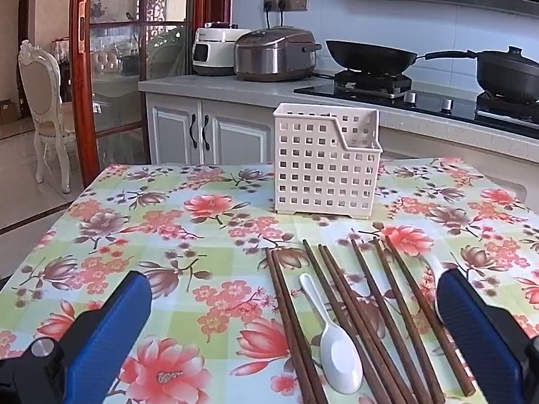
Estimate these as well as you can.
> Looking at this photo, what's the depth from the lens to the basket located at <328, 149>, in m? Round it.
Approximately 0.46 m.
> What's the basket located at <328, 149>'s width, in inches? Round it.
Approximately 6 in.
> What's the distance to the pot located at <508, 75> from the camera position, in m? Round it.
Approximately 0.79 m.
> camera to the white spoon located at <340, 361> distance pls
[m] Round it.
Approximately 0.25 m.
